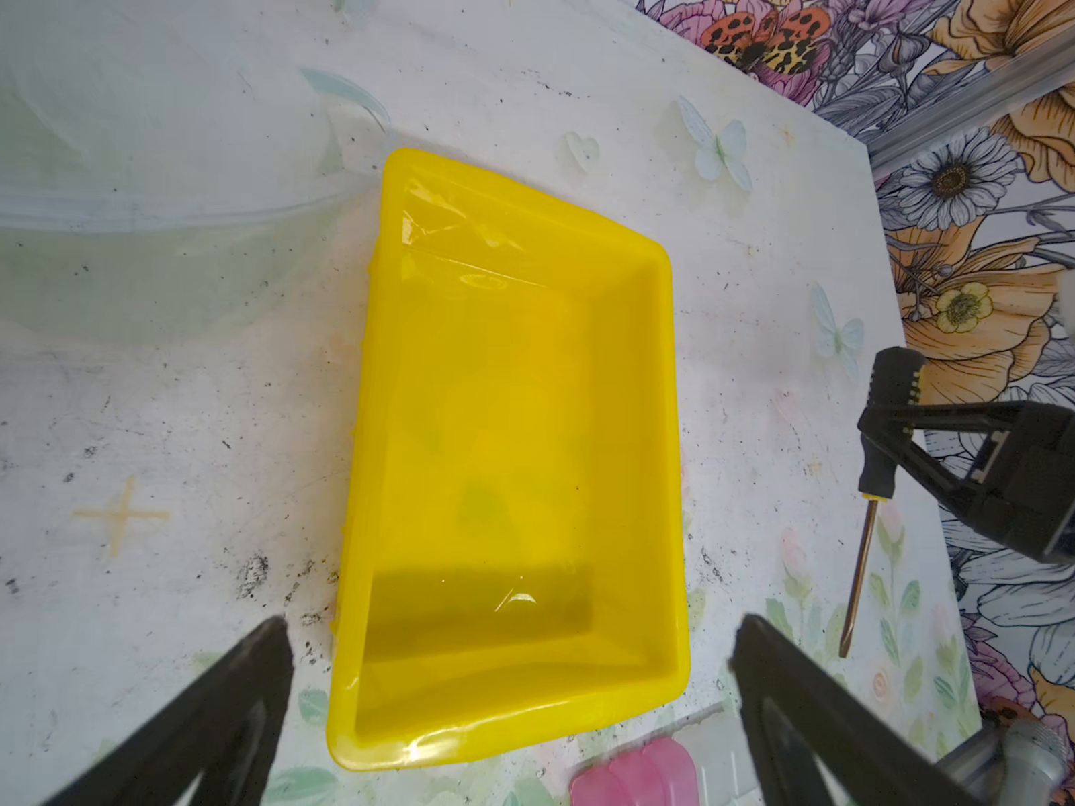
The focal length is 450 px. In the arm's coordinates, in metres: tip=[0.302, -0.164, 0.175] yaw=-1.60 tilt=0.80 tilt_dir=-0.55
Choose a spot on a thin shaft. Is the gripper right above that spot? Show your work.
Thin shaft: pixel (847, 628)
Spot straight below the gripper: (380, 554)
Offset right in the image ~ 0.406 m
Offset up in the image ~ -0.082 m
Image right, in the arm's axes = (cos(yaw), sin(yaw)) = (cos(-1.60), sin(-1.60)) = (-0.029, -1.000)
Image up, in the arm's axes = (-sin(yaw), cos(yaw)) = (1.000, -0.029)
Move = offset right * image right + offset up * image up = 0.406 * (-0.029, -1.000) + (-0.082) * (1.000, -0.029) = (-0.094, -0.404) m
Target = tip + move = (0.302, -0.164) + (-0.094, -0.404) = (0.208, -0.568) m
Distance to move = sqrt((-0.094)**2 + (-0.404)**2) = 0.415 m
Lined up (within 0.02 m)? 0.415 >= 0.02, so no
